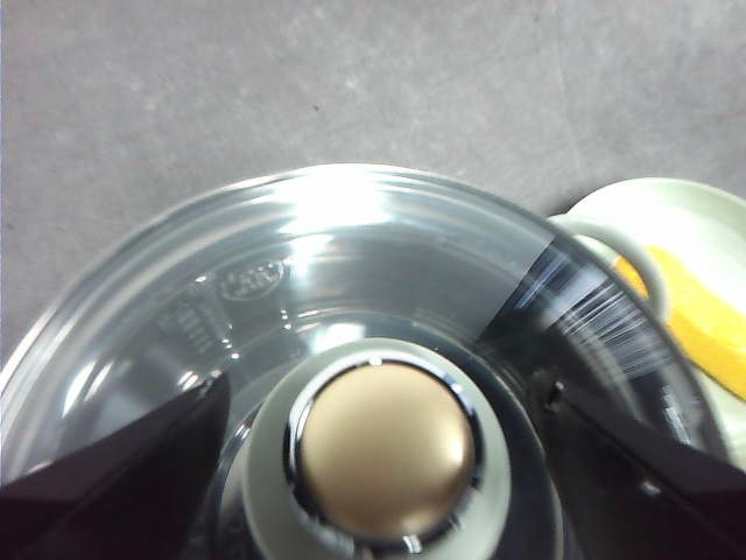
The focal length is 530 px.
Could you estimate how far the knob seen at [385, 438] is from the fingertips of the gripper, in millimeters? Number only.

15

